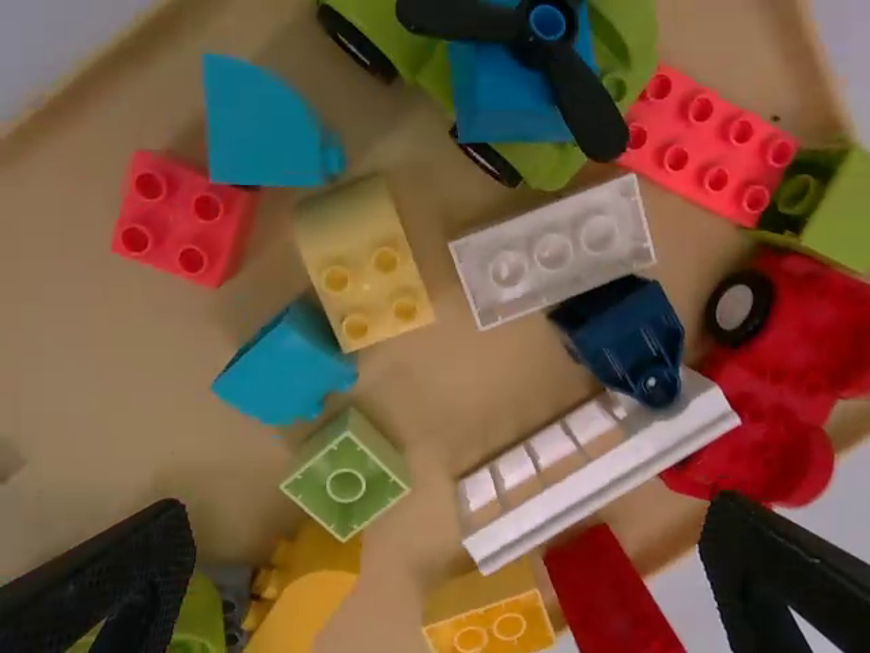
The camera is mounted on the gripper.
Query: How wide must the gripper open to fit around the pale yellow block @ (363, 259)?
A. 1.7cm B. 3.3cm
Result: B. 3.3cm
Query: From where this photo was taken, how far away is the light green block @ (347, 475)?
A. 18.9cm B. 28.6cm
Result: A. 18.9cm
Query: What is the real-world size of the pale yellow block @ (363, 259) at its longest?
A. 5.3cm B. 3.0cm
Result: A. 5.3cm
Query: How far is the pale yellow block @ (363, 259) from where the picture was taken?
A. 112.8cm B. 59.7cm C. 31.6cm D. 16.8cm
Result: D. 16.8cm
